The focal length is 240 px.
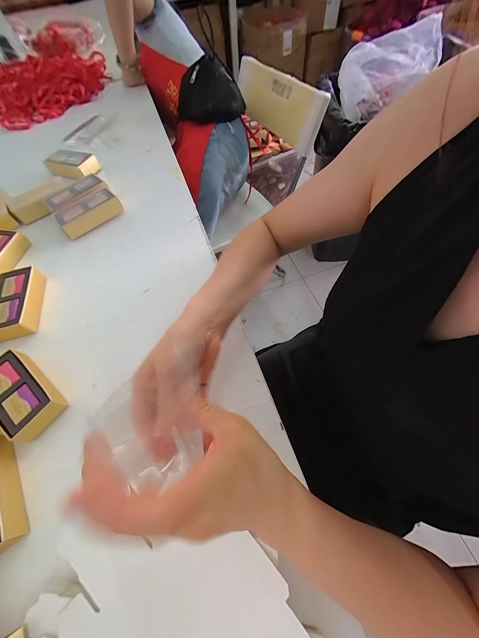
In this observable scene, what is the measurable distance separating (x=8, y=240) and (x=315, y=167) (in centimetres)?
132.9

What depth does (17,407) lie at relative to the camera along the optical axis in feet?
0.933

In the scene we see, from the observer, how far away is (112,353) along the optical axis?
1.124 ft

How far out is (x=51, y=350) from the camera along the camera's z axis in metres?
0.348

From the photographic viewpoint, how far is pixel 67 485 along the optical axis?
263mm

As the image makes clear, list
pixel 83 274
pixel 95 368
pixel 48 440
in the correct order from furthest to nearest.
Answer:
pixel 83 274
pixel 95 368
pixel 48 440

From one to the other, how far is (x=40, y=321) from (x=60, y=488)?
24.1 centimetres

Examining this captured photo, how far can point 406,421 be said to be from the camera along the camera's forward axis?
0.337 metres

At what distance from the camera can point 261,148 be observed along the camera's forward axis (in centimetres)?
108.1

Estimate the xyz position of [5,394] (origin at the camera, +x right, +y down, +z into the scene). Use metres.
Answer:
(-0.288, 0.093, 0.292)

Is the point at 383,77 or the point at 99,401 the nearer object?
the point at 99,401

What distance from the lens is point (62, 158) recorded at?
1.851 ft

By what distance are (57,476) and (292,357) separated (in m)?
0.384

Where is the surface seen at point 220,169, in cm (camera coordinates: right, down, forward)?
(-5.7, -44.7, 71.2)

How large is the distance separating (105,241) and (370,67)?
3.471ft

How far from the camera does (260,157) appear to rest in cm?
108.0

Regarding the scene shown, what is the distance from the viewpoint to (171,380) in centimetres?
20.2

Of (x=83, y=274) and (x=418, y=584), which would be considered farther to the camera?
(x=83, y=274)

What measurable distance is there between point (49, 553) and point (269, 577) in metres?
0.218

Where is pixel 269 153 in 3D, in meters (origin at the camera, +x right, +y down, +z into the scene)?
(0.140, -0.777, 1.116)

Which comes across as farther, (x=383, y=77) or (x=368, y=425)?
(x=383, y=77)

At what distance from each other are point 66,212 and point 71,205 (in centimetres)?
2.4

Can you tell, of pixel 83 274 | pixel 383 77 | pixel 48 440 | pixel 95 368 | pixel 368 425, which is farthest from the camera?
pixel 383 77
